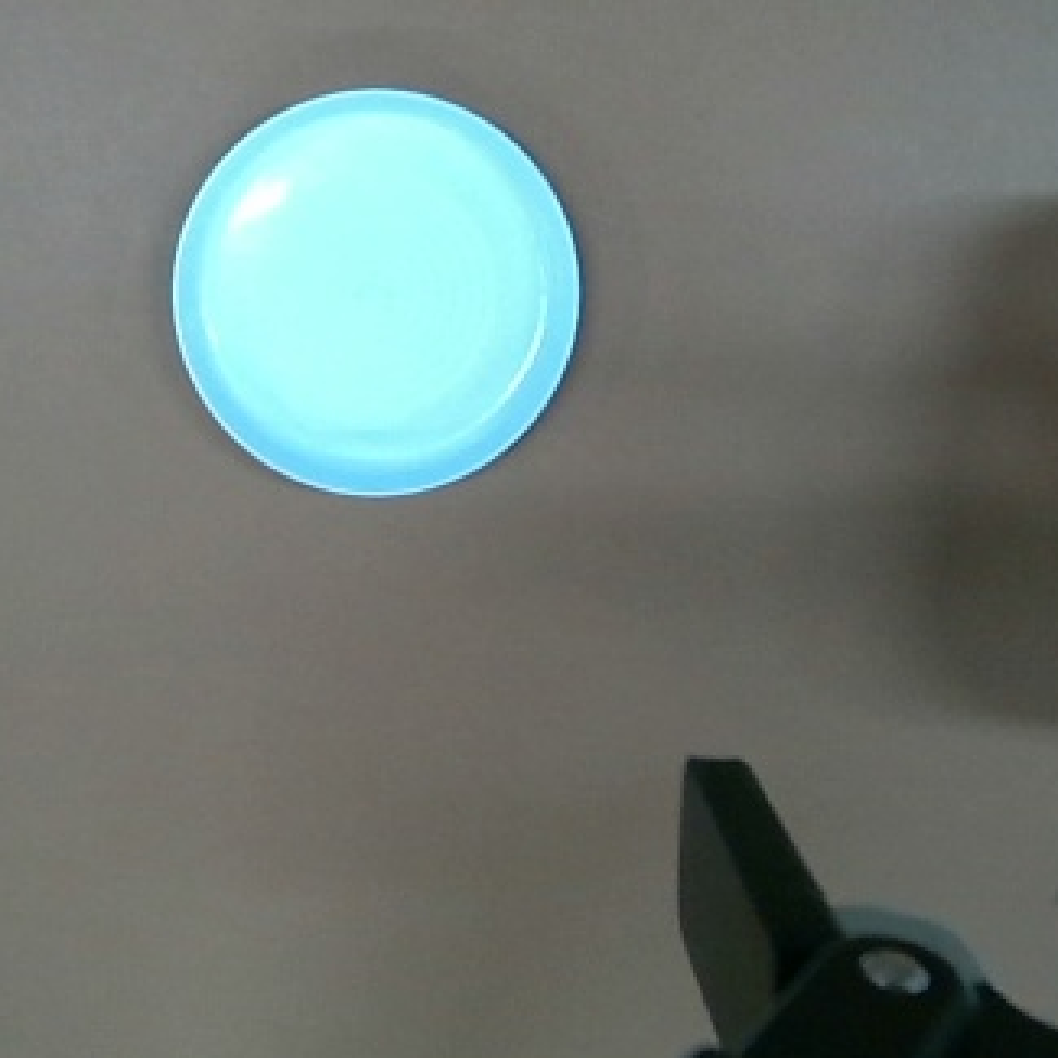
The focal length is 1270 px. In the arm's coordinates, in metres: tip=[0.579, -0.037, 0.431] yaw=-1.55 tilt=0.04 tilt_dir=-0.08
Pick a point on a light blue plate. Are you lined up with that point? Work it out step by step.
Light blue plate: at (372, 255)
Where the gripper would land: (365, 437)
Error right in the picture: about 0.005 m
Error up in the picture: about 0.085 m
Picture right, in the arm's axes = (cos(yaw), sin(yaw)) = (cos(-1.55), sin(-1.55)) = (0.021, -1.000)
Picture up, in the arm's axes = (-sin(yaw), cos(yaw)) = (1.000, 0.021)
Move = error right * picture right + error up * picture up = 0.005 * (0.021, -1.000) + 0.085 * (1.000, 0.021) = (0.085, -0.003) m
New position = tip + move = (0.579, -0.037) + (0.085, -0.003) = (0.664, -0.040) m
Distance to move = sqrt(0.085^2 + (-0.003)^2) = 0.085 m
Lined up (within 0.02 m)? 0.085 >= 0.02, so no
